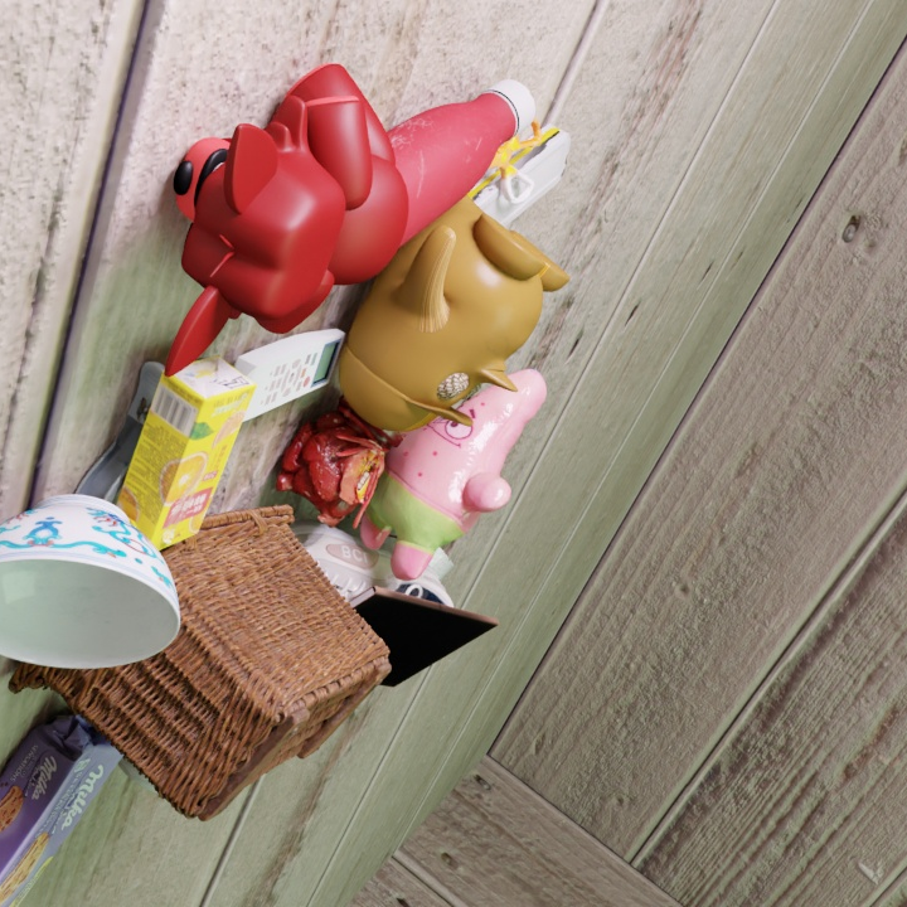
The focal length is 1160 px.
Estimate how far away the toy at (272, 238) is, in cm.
69.5
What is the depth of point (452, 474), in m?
1.050
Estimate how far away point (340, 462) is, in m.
0.997
